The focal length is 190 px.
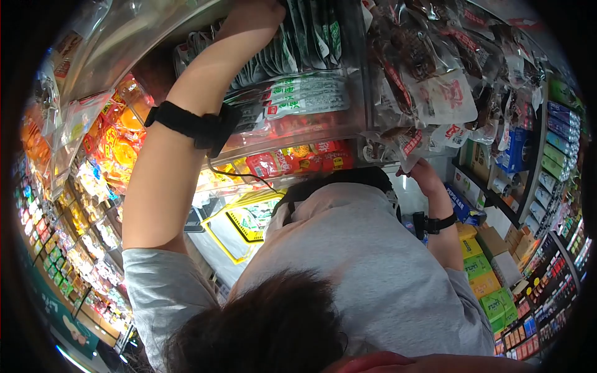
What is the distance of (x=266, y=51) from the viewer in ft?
0.739

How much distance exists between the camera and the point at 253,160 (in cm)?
47.2

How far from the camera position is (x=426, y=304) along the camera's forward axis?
14.9 cm

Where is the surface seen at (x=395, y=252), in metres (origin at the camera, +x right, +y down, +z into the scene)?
(0.107, 0.072, 0.199)

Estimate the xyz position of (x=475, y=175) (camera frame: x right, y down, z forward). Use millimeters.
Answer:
(1169, -103, 920)

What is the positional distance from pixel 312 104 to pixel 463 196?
4.763 ft

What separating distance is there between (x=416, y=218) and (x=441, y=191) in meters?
0.105

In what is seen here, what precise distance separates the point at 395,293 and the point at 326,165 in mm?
359

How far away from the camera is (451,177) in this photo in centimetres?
122.3

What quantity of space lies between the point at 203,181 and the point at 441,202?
0.677m

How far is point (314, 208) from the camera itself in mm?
394

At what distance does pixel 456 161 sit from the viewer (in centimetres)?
111.9

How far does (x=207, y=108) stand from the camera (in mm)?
148

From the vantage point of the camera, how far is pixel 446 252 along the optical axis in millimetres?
324

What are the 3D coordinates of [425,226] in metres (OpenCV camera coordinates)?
(0.288, 0.086, 0.386)

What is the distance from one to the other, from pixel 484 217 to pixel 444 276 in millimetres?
1383

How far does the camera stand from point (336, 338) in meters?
0.129

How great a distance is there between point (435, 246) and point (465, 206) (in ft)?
3.537
